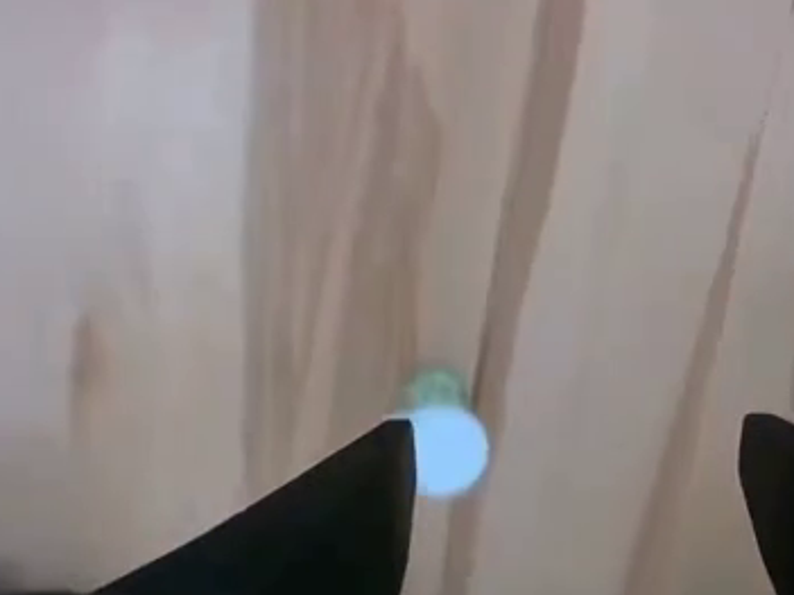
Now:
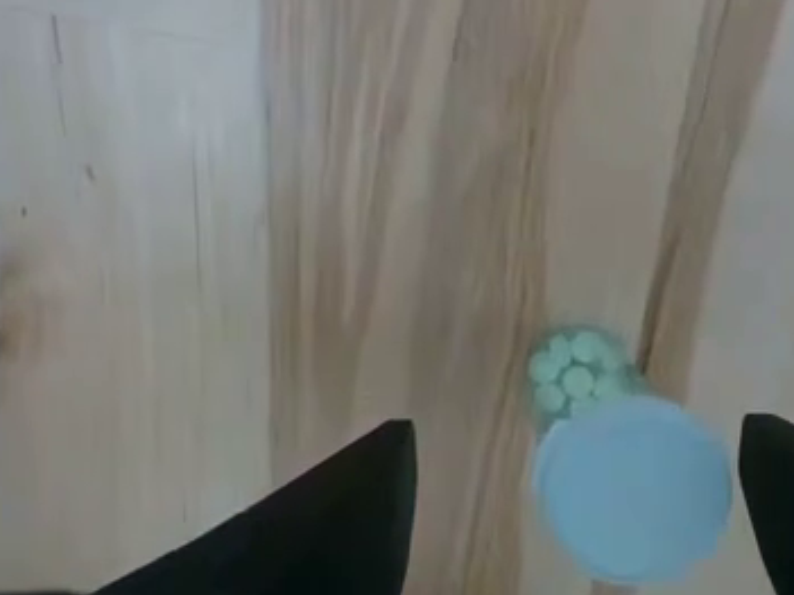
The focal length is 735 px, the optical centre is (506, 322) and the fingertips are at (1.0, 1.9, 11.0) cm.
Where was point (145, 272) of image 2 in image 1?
[172, 332]
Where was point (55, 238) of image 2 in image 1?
[117, 313]
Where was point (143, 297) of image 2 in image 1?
[169, 348]
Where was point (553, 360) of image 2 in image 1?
[420, 388]
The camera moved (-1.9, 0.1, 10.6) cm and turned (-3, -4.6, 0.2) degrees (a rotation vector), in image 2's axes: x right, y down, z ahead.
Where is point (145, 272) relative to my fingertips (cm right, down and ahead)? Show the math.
In image 1: (172, 332)
Lens distortion: small
Corrected for the turn = (172, 332) rotated by (3, 4.6, -0.2) degrees = (241, 295)
Shift in x = 241 - 145 = 96 px
Pixels from centre = 241 - 506 = -265 px
Depth = (focal length · move right - pixels from centre · move ahead) / shift = (735 · (-1.9) - (-265) · 10.6) / 96 = (-1396.5 - (-2809)) / 96 = 1412.5 / 96 = 14.7 cm
Right of the camera = (x - centre x) · depth / focal length = (145 - 506) · 14.7 / 735 = -7.2 cm
Down from the camera = (y - centre y) · depth / focal length = (272 - 322) · 14.7 / 735 = -1.0 cm
Offset = (right, down, depth) - fingertips = (-7.2, -1.0, 14.7) - (1.0, 1.9, 11.0) = (-8.2, -2.9, 3.7) cm
If I closed now, would that point be between the fingertips? no
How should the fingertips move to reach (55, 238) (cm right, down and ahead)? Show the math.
In image 1: (117, 313)
Lens distortion: small
Corrected for the turn = (117, 313) rotated by (3, 4.6, -0.2) degrees = (189, 277)
Shift in x = 189 - 55 = 134 px
Pixels from centre = 189 - 506 = -317 px
Depth = (focal length · move right - pixels from centre · move ahead) / shift = (735 · (-1.9) - (-317) · 10.6) / 134 = (-1396.5 - (-3360.2)) / 134 = 1963.7 / 134 = 14.7 cm
Right of the camera = (x - centre x) · depth / focal length = (55 - 506) · 14.7 / 735 = -9.0 cm
Down from the camera = (y - centre y) · depth / focal length = (238 - 322) · 14.7 / 735 = -1.7 cm
Offset = (right, down, depth) - fingertips = (-9.0, -1.7, 14.7) - (1.0, 1.9, 11.0) = (-10.0, -3.6, 3.7) cm
If I closed now, would that point be between the fingertips? no
